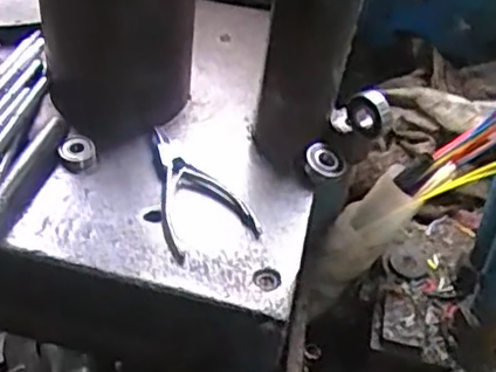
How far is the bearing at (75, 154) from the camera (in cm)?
60.5
